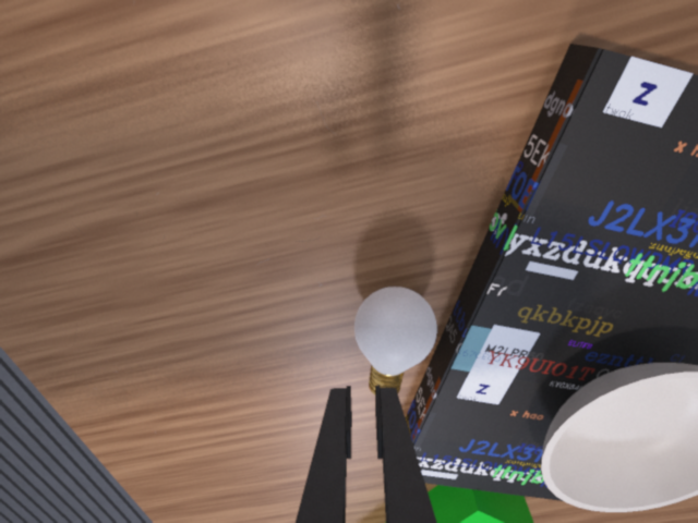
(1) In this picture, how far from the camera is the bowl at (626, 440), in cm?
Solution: 19.3 centimetres
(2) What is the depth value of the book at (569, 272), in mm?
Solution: 152 millimetres
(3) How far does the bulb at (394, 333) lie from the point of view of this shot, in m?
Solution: 0.151 metres
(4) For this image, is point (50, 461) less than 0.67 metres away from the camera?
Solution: no
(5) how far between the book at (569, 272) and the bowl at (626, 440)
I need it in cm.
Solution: 9.8 centimetres
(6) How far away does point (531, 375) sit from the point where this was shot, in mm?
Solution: 177 millimetres
